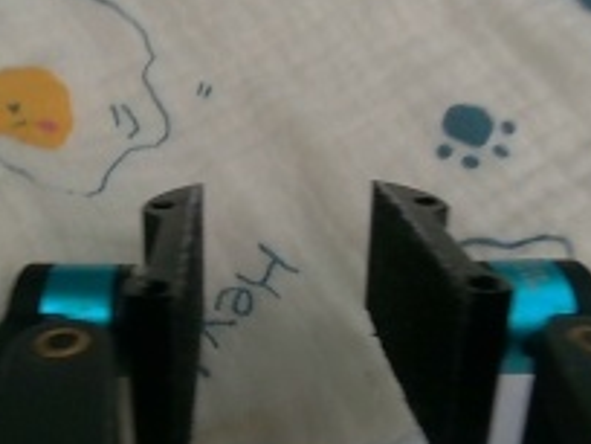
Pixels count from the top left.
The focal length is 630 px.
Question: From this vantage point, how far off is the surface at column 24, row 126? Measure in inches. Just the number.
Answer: 5.5

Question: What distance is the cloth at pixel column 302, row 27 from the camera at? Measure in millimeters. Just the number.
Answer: 154

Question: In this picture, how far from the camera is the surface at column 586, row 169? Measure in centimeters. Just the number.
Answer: 13.9

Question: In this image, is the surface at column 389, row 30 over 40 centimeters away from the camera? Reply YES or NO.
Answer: NO

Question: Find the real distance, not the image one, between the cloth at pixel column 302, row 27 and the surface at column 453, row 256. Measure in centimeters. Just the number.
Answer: 9.2

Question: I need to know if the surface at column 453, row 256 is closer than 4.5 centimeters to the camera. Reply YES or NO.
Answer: NO

